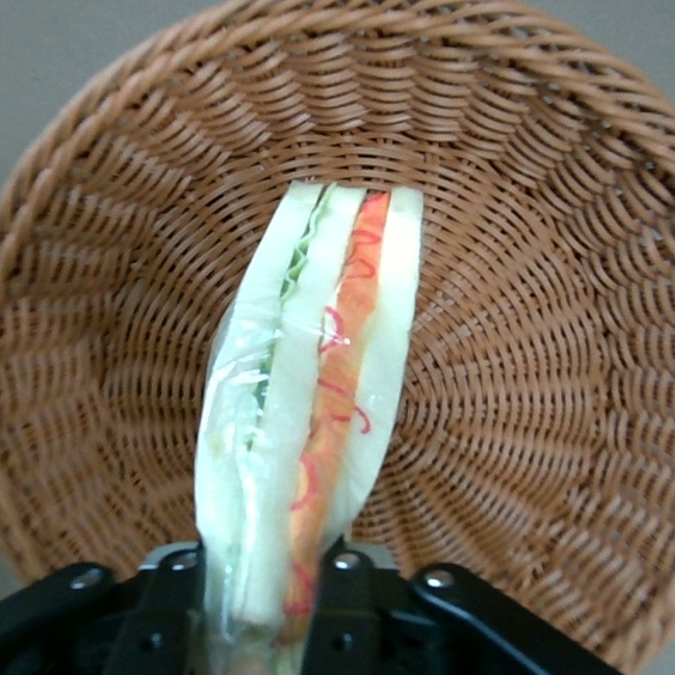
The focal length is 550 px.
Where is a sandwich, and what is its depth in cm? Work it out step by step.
Pixel: (304, 409)
Edge pixels: (202, 413), (388, 444)
Size in pixels = √((388 − 202)² + (444 − 413)²) = 189 px
Real size ≈ 5.0 cm
Depth = focal length × real size ÷ size in pixels = 550 × 5.0 ÷ 189 = 14.6 cm
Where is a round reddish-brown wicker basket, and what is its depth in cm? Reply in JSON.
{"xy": [574, 311], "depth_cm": 22.8}
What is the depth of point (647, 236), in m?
0.195
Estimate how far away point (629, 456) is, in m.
0.227
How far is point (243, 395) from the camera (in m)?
0.143
